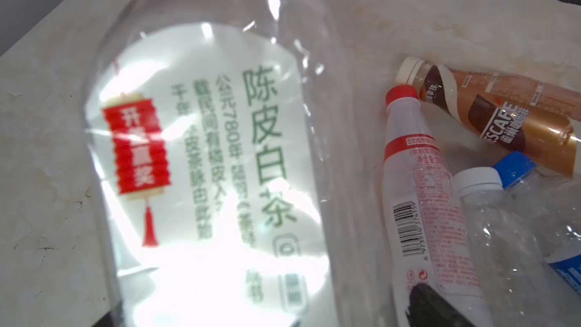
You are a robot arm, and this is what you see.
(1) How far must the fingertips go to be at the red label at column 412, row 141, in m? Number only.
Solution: 0.184
